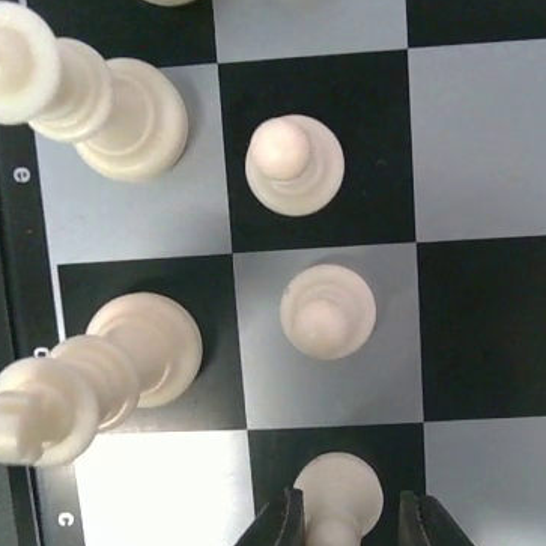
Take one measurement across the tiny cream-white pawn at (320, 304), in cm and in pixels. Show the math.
True size ≈ 1.6 cm
Opposite edges: (294, 278), (361, 345)
Size in pixels = √((361 − 294)² + (345 − 278)²) = 95 px
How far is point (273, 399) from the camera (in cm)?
10.5
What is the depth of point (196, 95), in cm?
9.8
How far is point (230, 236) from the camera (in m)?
0.101
